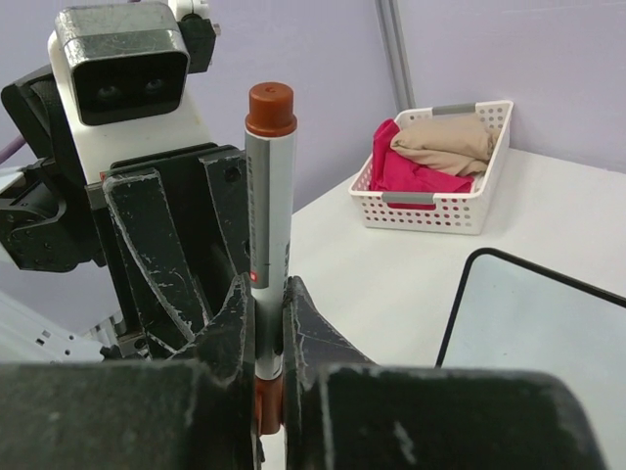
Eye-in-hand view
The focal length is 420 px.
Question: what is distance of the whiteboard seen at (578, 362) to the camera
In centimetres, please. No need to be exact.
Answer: 31 centimeters.

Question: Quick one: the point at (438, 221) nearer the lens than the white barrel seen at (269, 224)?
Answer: No.

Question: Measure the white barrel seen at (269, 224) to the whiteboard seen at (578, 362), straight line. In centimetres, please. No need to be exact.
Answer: 30 centimeters.

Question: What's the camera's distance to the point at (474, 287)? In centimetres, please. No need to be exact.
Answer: 37 centimeters.

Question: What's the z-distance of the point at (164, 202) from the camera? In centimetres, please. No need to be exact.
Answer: 16 centimeters.

